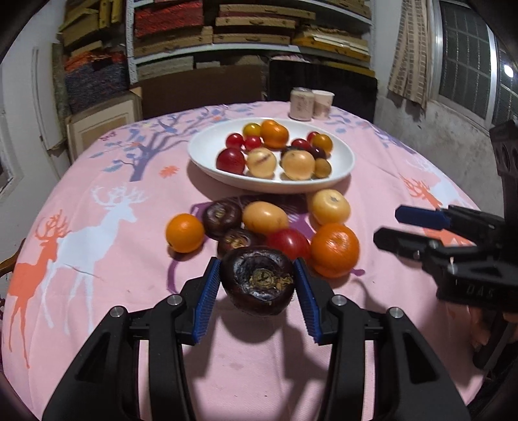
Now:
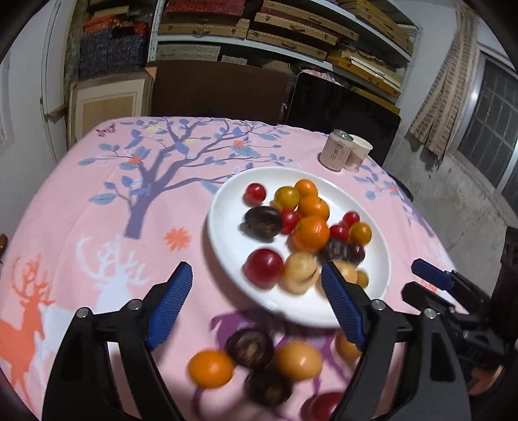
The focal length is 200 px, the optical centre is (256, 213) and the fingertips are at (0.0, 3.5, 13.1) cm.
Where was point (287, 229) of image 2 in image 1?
[252, 147]
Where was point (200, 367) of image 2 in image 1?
[172, 227]
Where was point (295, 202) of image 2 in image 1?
[257, 131]
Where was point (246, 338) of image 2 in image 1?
[215, 207]
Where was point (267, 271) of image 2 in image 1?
[231, 161]
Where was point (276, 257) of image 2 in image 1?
[238, 152]
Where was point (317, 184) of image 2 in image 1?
[279, 122]
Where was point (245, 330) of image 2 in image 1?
[215, 203]
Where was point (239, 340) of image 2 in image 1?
[210, 210]
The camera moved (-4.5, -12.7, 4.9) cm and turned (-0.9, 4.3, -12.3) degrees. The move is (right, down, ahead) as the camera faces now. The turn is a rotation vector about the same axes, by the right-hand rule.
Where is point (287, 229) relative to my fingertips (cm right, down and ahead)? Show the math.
Same point in image 1: (252, 147)
Lens distortion: small
With the camera's turn undone = (252, 147) rotated by (0.9, -4.3, 12.3) degrees = (252, 142)
Parallax in y = 142 - 229 = -87 px
Pixels from centre = 142 - 213 = -71 px
Depth = (focal length * move down - pixels from centre * move ahead) / parallax = (200 * (-12.7) - (-71) * 4.9) / (-87) = (-2540 - (-347.9)) / (-87) = -2192.1 / (-87) = 25.2 cm
Right of the camera = (x - centre x) * depth / focal length = (287 - 256) * 25.2 / 200 = 3.9 cm
Down from the camera = (y - centre y) * depth / focal length = (229 - 213) * 25.2 / 200 = 2.0 cm
From the fingertips = (right, down, depth) - fingertips = (3.9, 2.0, 25.2) - (0.0, 3.5, 13.1) = (3.9, -1.5, 12.1) cm
Is that point where the fingertips would close? no
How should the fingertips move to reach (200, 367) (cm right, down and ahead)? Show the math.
Same point in image 1: (172, 227)
Lens distortion: too large to triangulate
Depth by eye: about 11.3 cm
Right of the camera: about -4.2 cm
Down from the camera: about 11.6 cm
From the fingertips = (right, down, depth) - fingertips = (-4.2, 11.6, 11.3) - (0.0, 3.5, 13.1) = (-4.2, 8.1, -1.8) cm
Is that point where the fingertips would close? no
